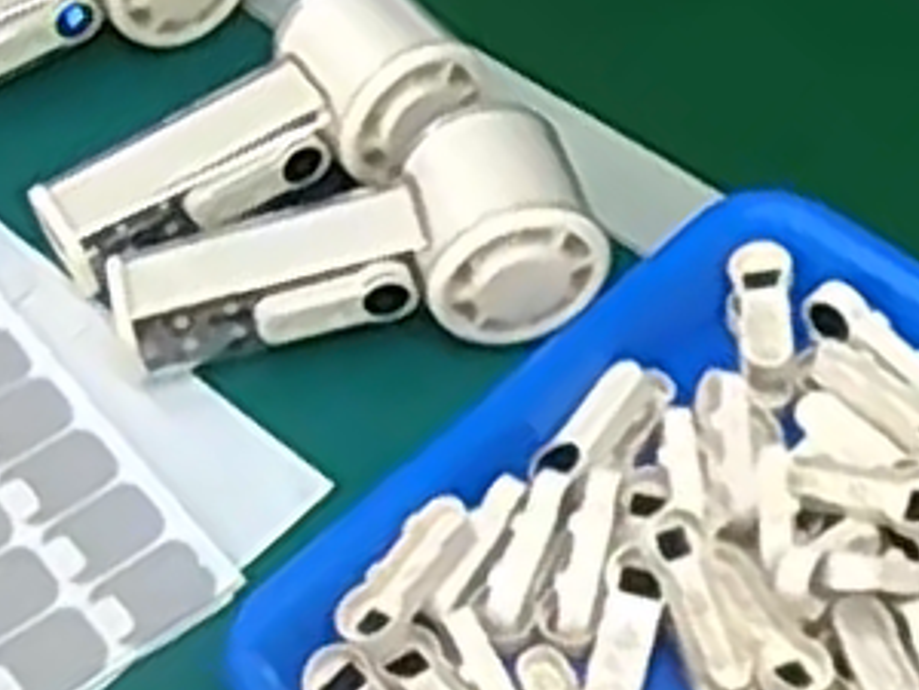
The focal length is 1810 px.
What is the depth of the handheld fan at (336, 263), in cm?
58.5
